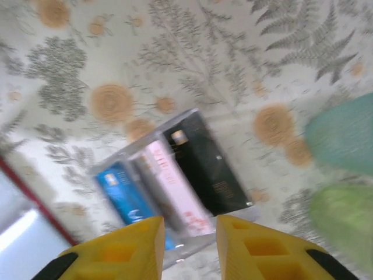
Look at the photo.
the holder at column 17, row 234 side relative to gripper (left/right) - left
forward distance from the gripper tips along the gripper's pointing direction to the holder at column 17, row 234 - 0.084 m
